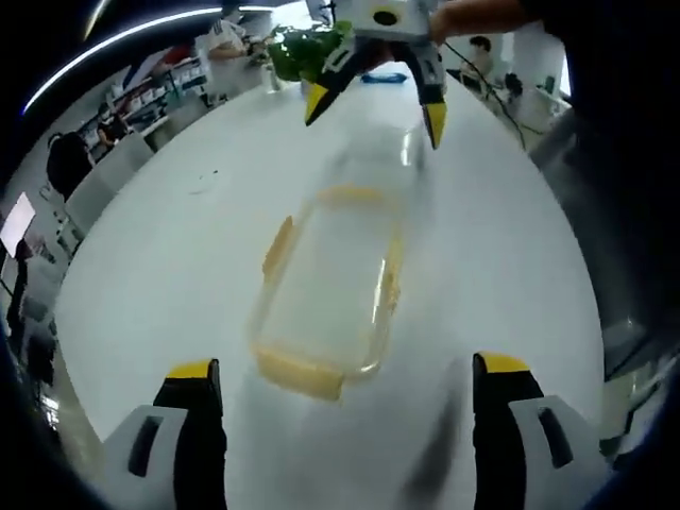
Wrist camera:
the depth at the round white counter at (159, 265) in cm? Digits only.
=> 21.8
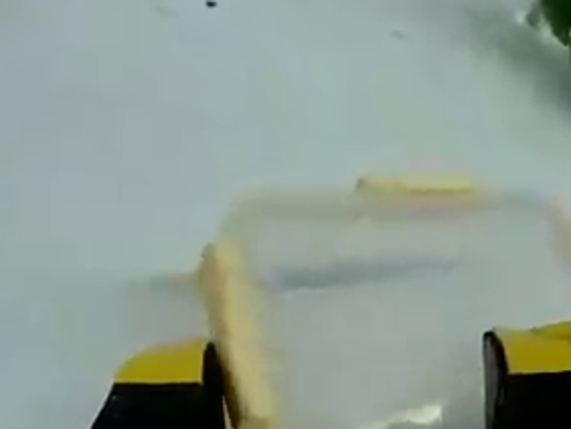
the depth at the yellow latch at (237, 347) in cm? Digits only.
=> 10.6
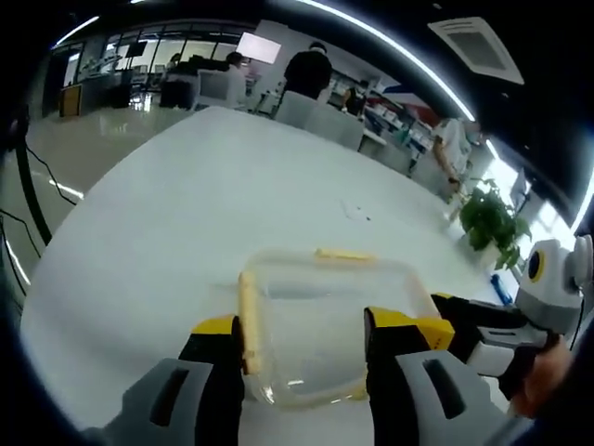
the depth at the container at (325, 326) in cm? Digits only.
=> 17.6
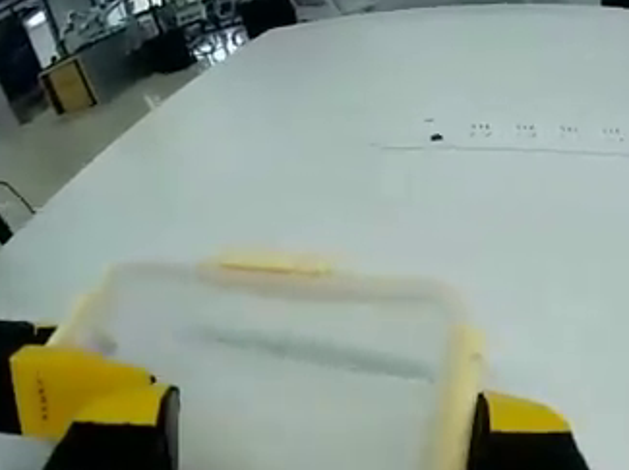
the depth at the container at (279, 409) in cm? Digits only.
=> 17.5
